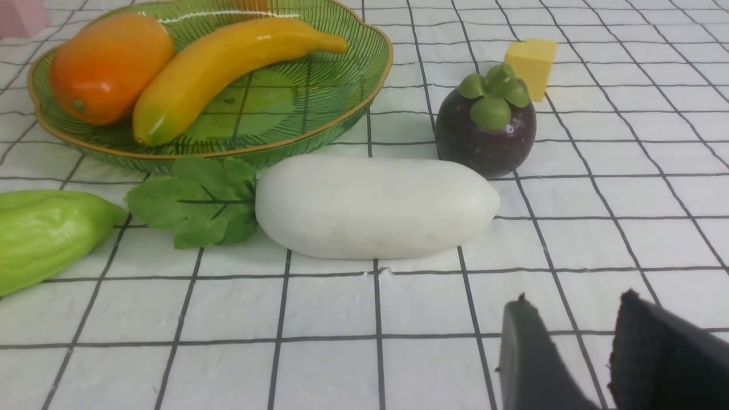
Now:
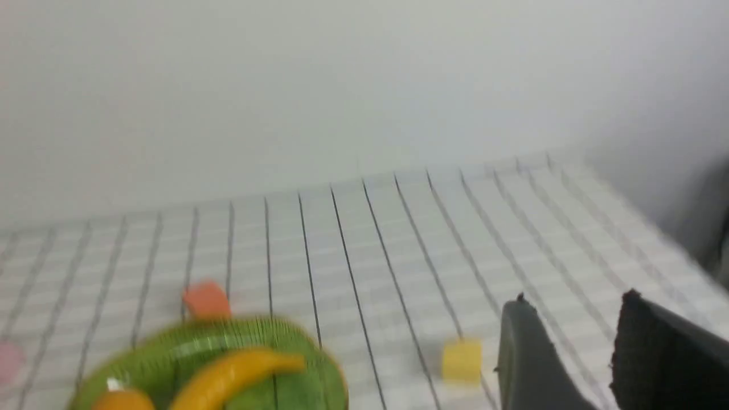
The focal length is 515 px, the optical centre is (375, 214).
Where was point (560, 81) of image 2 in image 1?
out of view
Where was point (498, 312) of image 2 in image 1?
[573, 49]
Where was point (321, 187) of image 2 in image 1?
out of view
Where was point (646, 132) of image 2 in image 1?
out of view
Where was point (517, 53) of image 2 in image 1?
out of view
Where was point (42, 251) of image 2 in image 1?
out of view
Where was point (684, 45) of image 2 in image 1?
out of view
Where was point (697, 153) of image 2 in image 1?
out of view
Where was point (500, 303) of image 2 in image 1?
[577, 45]
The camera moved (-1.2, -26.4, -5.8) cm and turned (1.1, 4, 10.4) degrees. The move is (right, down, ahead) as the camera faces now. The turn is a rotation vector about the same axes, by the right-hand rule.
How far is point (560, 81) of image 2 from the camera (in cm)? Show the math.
Match in image 1: out of view, so can't triangulate
Depth by eye: about 68.0 cm
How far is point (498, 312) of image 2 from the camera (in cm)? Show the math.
Match in image 1: (573, 49)
Lens distortion: small
Corrected for the turn = (573, 49) rotated by (-1.1, -4, -10.4) degrees = (501, 34)
Shift in y = 34 - 312 = -278 px
Pixels from centre = 34 - 214 = -180 px
Depth = (focal length * move down - pixels from centre * move ahead) / shift = (515 * (-26.4) - (-180) * (-5.8)) / (-278) = (-13596 - 1044) / (-278) = -14640 / (-278) = 52.7 cm
